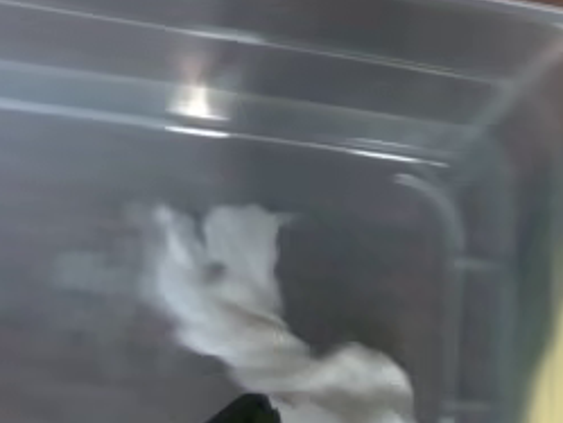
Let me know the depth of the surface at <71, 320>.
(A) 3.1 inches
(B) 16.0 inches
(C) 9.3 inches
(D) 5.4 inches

C

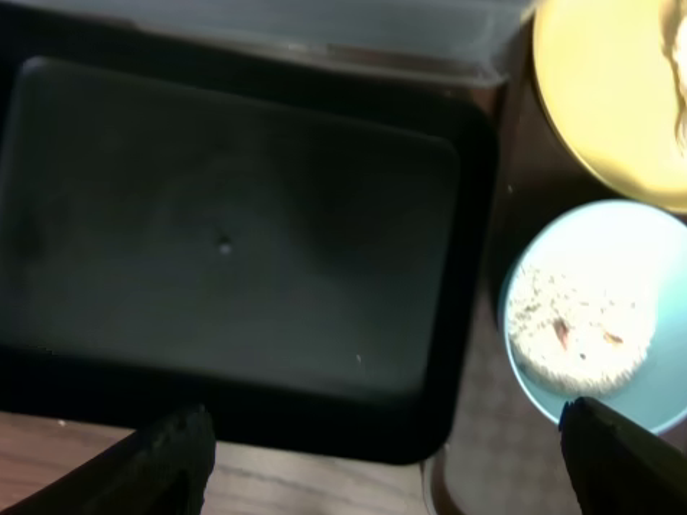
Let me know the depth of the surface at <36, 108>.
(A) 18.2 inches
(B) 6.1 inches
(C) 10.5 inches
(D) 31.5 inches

C

